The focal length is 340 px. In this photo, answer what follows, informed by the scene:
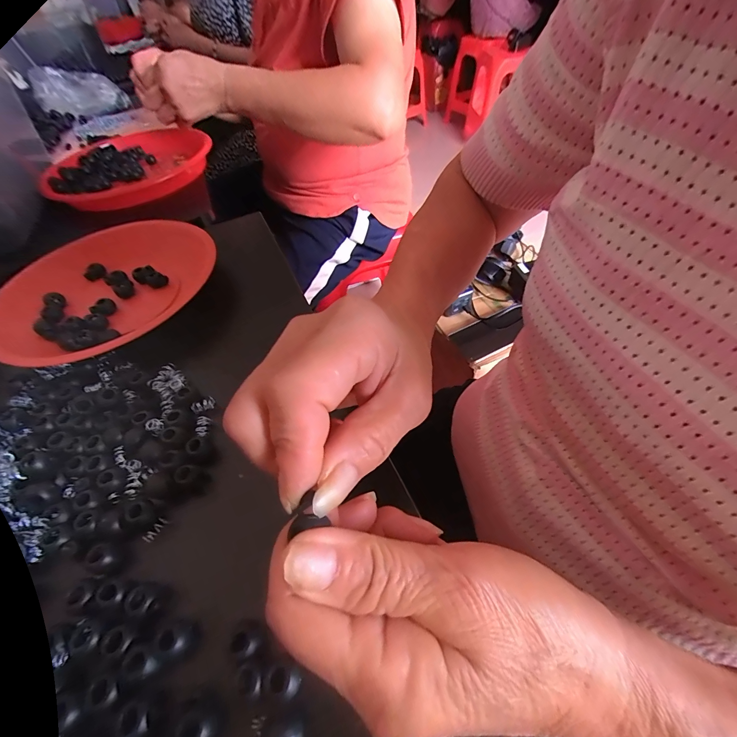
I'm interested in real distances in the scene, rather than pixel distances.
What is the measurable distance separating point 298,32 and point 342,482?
0.764 meters

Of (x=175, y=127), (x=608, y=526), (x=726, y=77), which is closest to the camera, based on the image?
(x=726, y=77)

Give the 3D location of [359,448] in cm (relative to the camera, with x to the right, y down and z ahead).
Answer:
(-0.4, 3.0, 13.2)

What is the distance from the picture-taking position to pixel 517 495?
25.5 cm

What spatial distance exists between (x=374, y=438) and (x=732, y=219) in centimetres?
17.6

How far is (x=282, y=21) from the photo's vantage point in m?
0.621

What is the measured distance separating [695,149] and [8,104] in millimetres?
859

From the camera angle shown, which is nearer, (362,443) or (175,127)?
(362,443)

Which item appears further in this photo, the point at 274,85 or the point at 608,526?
the point at 274,85

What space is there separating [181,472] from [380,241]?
28.03 inches

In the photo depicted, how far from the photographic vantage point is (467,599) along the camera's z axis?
0.102m

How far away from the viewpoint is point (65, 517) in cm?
19.8

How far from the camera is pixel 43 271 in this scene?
0.340 m

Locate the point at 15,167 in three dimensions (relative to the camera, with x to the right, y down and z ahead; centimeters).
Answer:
(-48.8, -27.7, 47.6)

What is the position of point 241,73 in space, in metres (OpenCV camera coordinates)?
(-0.188, -0.438, 0.512)

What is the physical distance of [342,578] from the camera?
0.349 feet

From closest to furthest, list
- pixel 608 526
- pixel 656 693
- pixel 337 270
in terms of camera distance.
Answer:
pixel 656 693
pixel 608 526
pixel 337 270

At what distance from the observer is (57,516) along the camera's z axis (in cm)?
19.7

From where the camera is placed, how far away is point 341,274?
0.796 meters

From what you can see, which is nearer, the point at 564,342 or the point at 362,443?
the point at 362,443

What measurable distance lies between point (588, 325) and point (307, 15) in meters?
0.721

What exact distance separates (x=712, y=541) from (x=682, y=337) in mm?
110

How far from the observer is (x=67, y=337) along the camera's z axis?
0.287m
